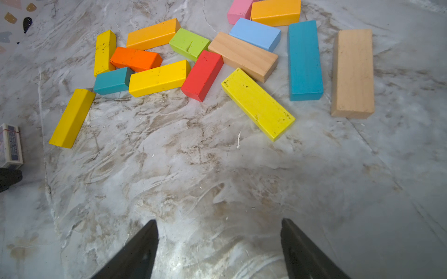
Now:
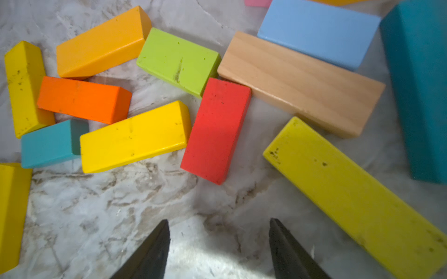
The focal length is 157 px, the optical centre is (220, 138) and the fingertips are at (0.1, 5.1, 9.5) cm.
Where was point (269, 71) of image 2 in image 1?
[230, 48]
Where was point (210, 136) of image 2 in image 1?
[198, 74]
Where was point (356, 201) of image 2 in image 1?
[257, 101]
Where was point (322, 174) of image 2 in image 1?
[245, 90]
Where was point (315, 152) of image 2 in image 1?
[243, 81]
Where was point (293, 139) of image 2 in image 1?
[235, 76]
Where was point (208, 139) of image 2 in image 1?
[197, 76]
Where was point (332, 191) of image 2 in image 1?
[248, 97]
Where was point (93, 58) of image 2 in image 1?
[146, 39]
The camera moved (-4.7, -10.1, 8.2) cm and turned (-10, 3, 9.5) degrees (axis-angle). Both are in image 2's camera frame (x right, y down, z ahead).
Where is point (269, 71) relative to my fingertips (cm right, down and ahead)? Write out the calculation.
Same point in image 1: (230, 48)
Lens distortion: small
With the camera's turn undone = (230, 48) rotated by (10, -3, -9.5) degrees = (203, 7)
Disparity in x = 203 - 269 = -66 px
Pixels from centre = 203 - 220 = -17 px
Depth = (focal length * move right - pixels from centre * move ahead) / disparity = (157 * (-4.7) - (-17) * 8.2) / (-66) = (-737.9 - (-139.4)) / (-66) = -598.5 / (-66) = 9.1 cm
Right of the camera ≈ 2.9 cm
Down from the camera ≈ -3.6 cm
Offset = (right, down, depth) - fingertips = (2.9, -3.6, 9.1) - (0.1, 5.1, 9.5) = (2.8, -8.7, -0.4) cm
Would closing now pinch that exact spot? no
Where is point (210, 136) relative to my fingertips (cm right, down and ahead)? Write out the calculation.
Same point in image 1: (198, 74)
Lens distortion: small, but non-square pixels can throw off triangulation
Depth ≈ 10.1 cm
Right of the camera = (x - centre x) * depth / focal length = (210 - 220) * 10.1 / 157 = -0.6 cm
Down from the camera = (y - centre y) * depth / focal length = (136 - 138) * 10.1 / 157 = -0.1 cm
Offset = (right, down, depth) - fingertips = (-0.6, -0.1, 10.1) - (0.1, 5.1, 9.5) = (-0.7, -5.2, 0.6) cm
Would closing now pinch that exact spot? no
